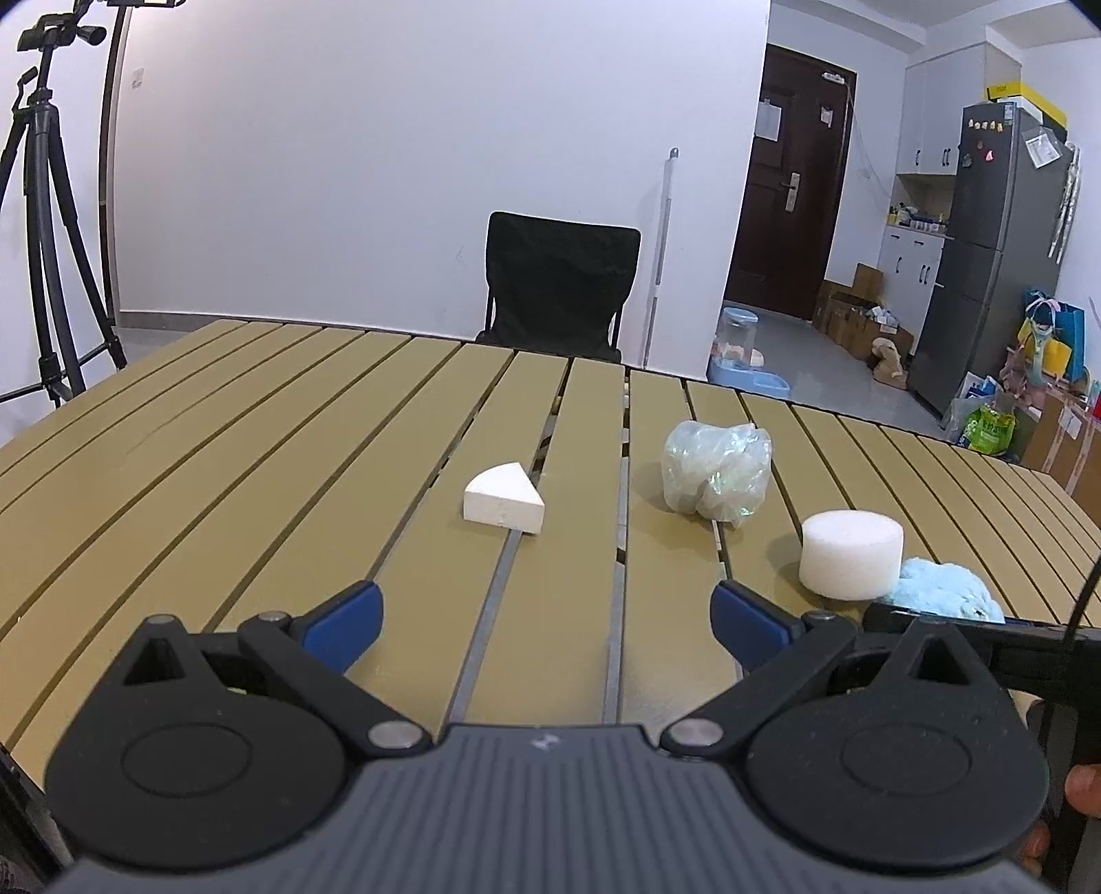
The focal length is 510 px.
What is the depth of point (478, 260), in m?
1.610
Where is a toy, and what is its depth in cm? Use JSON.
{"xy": [947, 595], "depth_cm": 20.1}
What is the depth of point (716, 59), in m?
1.171
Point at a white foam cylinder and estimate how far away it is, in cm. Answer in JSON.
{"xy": [852, 554], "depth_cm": 22.5}
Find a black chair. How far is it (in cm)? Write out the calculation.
Location: (558, 289)
Opposite edges: (485, 278), (628, 296)
Size in pixels = √((628 - 485)² + (296 - 278)²) = 144 px
Real size ≈ 34.2 cm
Depth = focal length × real size / size in pixels = 510 × 34.2 / 144 = 121.1 cm
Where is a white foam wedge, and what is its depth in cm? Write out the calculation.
Location: (504, 497)
Opposite edges: (464, 489), (543, 501)
Size in pixels = √((543 - 464)² + (501 - 489)²) = 80 px
Real size ≈ 4.2 cm
Depth = focal length × real size / size in pixels = 510 × 4.2 / 80 = 26.8 cm
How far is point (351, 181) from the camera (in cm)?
151.8
